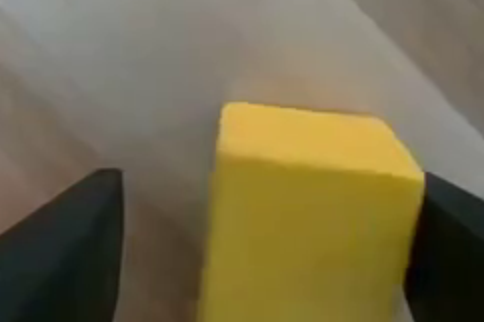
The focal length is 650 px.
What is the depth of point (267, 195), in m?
0.090
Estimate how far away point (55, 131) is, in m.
0.121
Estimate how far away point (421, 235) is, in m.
0.092
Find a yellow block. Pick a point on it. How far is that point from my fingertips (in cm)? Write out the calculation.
Where the fingertips would meet: pixel (257, 199), depth ~ 10.9 cm
Yellow block: pixel (315, 245), depth ~ 9.1 cm
Ahead = object depth - fingertip depth = 9.1 - 10.9 = -1.8 cm
Right of the fingertips ~ 0.6 cm
Down from the fingertips ~ 0.3 cm
Total distance = sqrt(ahead**2 + right**2 + down**2) = sqrt((-1.8)**2 + 0.6**2 + 0.3**2) = 1.9 cm
